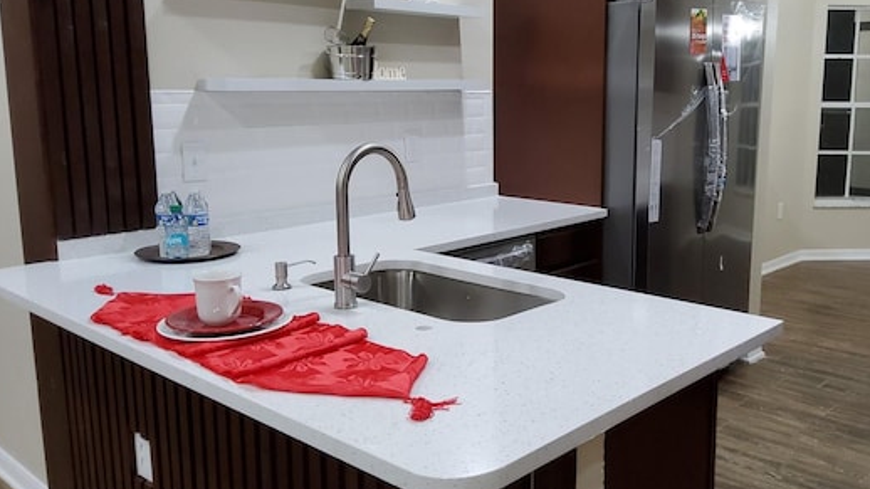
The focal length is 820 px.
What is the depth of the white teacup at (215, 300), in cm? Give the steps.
Opposite edges: (218, 270), (218, 324)
True size ≈ 10.8 cm
Apparent size = 324 − 270 = 54 px
Distance = focal length × true size ÷ apparent size = 820 × 10.8 ÷ 54 = 164.0 cm
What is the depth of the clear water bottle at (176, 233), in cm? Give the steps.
Opposite edges: (175, 200), (175, 259)
True size ≈ 16.9 cm
Apparent size = 259 − 200 = 59 px
Distance = focal length × true size ÷ apparent size = 820 × 16.9 ÷ 59 = 234.9 cm
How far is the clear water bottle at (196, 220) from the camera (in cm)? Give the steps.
Opposite edges: (194, 191), (200, 257)
True size ≈ 19.6 cm
Apparent size = √((200 − 194)² + (257 − 191)²) = 66 px
Distance = focal length × true size ÷ apparent size = 820 × 19.6 ÷ 66 = 243.5 cm
